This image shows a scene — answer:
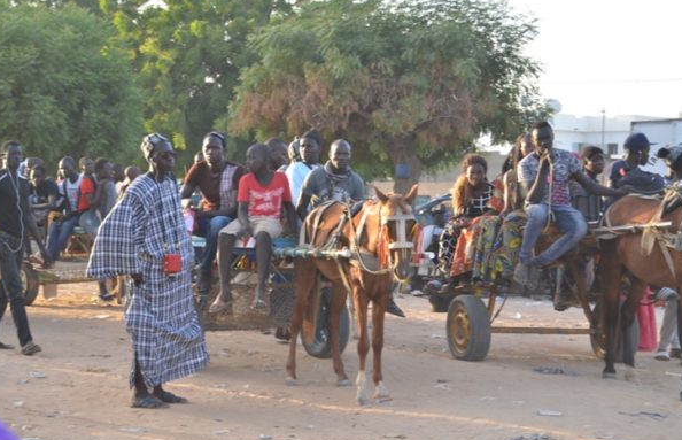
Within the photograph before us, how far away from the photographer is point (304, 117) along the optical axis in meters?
30.7

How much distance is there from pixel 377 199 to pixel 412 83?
68.3 ft

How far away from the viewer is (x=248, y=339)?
13.5 meters

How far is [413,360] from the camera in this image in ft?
39.6

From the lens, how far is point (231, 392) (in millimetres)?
9881

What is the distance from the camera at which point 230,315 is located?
10697 mm

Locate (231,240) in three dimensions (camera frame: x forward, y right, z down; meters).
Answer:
(10.36, -1.03, 0.19)

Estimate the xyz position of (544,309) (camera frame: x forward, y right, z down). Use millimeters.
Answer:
(18184, 3375, 1483)

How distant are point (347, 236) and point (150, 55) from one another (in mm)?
36771

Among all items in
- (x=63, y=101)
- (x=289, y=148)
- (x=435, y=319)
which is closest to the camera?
(x=289, y=148)

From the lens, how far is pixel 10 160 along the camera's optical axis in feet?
38.5

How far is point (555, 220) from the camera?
11.4 meters

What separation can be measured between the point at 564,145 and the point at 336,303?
7108 centimetres

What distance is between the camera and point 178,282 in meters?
9.19

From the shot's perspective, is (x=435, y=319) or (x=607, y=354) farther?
(x=435, y=319)

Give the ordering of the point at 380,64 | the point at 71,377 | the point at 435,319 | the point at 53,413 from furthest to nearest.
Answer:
the point at 380,64, the point at 435,319, the point at 71,377, the point at 53,413

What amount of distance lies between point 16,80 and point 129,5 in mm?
14328

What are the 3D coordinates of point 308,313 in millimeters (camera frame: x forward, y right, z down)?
(10912, -325, 923)

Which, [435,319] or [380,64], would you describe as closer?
[435,319]

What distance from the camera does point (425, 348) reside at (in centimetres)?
1319

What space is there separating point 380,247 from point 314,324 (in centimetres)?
224

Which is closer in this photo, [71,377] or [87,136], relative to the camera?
[71,377]

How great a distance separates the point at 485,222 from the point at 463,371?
159cm
